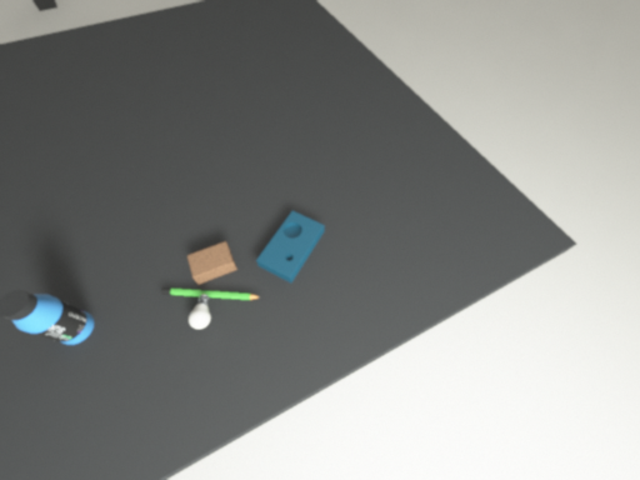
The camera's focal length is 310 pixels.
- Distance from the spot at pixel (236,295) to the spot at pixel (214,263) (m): 0.056
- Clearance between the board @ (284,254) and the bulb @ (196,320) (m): 0.079
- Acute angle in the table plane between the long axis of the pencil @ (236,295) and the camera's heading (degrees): 87
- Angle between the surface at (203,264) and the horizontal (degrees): 0
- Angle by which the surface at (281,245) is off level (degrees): 0
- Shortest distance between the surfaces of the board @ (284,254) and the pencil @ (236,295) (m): 0.039
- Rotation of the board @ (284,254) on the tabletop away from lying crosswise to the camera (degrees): 61
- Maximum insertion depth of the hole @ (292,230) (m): 0.009
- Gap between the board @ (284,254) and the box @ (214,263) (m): 0.031
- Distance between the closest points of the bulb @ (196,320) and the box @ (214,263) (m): 0.024
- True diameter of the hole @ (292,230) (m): 0.028
